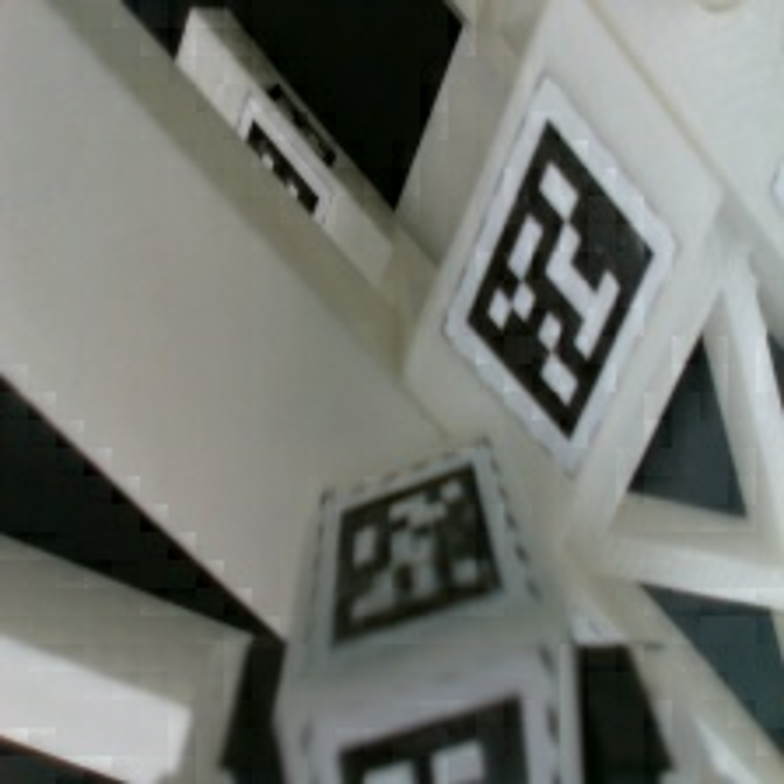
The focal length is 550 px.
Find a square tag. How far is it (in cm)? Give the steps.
Position in the image: (568, 264)
Opposite edges: (478, 241), (645, 314)
Span in the image = sqrt((645 - 478)^2 + (314 - 241)^2) = 182 px
True span ≈ 2.5 cm
Depth = focal length * true span / span in the image = 550 * 2.5 / 182 = 7.6 cm
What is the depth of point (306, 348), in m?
0.081
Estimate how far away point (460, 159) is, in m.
0.163
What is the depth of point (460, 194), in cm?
16.4
